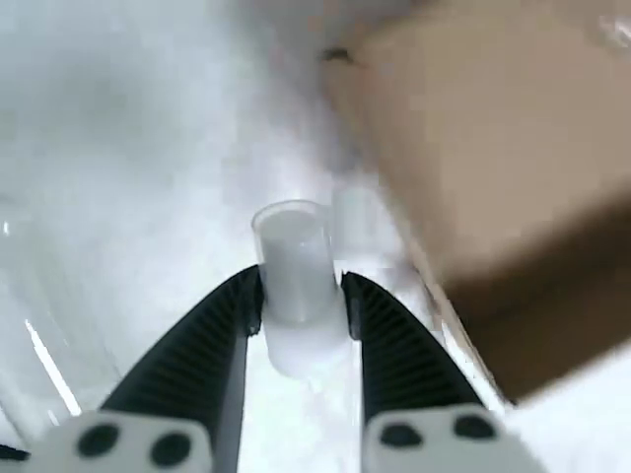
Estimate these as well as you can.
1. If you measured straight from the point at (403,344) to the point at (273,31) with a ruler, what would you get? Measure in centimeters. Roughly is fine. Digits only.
13
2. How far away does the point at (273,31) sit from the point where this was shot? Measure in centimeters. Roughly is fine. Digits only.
17
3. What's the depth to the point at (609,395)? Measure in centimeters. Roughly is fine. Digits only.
24
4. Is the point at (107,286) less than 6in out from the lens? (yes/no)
No.
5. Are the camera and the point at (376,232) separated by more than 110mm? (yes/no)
Yes.
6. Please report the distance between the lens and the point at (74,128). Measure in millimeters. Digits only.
170
